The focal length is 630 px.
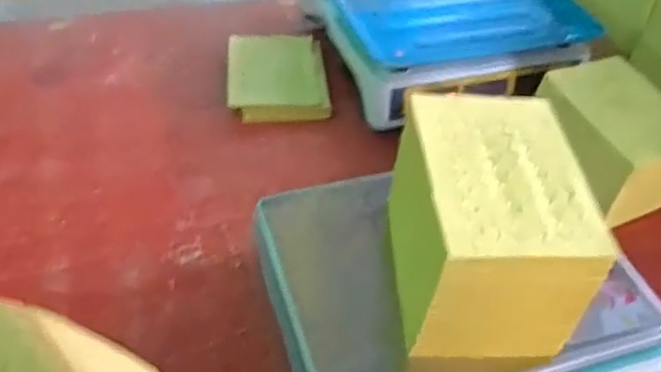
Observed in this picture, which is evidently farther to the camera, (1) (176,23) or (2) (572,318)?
(1) (176,23)

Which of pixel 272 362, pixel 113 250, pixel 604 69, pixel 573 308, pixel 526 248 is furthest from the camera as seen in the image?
pixel 604 69

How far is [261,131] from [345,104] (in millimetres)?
114

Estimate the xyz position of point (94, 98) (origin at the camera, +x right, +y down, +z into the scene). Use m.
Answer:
(-0.302, -0.112, 0.809)

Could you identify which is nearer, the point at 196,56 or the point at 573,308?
the point at 573,308

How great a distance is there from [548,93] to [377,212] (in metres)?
0.282

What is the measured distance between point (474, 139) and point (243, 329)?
0.279 m

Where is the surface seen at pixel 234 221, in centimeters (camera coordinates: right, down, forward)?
(-10.4, 3.8, 67.8)

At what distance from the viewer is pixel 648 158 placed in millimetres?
633

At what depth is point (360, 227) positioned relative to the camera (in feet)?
1.824

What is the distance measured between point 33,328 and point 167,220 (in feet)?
1.327

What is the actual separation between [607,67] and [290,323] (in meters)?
0.483

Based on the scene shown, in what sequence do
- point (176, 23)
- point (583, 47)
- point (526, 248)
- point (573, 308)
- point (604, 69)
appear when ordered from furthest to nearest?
point (176, 23) > point (583, 47) > point (604, 69) > point (573, 308) > point (526, 248)

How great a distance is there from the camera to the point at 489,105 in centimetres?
49.5

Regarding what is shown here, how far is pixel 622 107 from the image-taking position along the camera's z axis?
2.204 feet

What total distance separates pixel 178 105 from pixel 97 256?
0.804ft

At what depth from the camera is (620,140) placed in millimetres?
648

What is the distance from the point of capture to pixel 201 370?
0.554 meters

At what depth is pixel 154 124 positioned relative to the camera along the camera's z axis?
780 mm

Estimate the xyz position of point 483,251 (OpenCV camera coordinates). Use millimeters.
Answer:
(97, 41, 393)

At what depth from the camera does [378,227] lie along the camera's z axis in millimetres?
555

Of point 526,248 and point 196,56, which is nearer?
point 526,248

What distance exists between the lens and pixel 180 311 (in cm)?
60.0
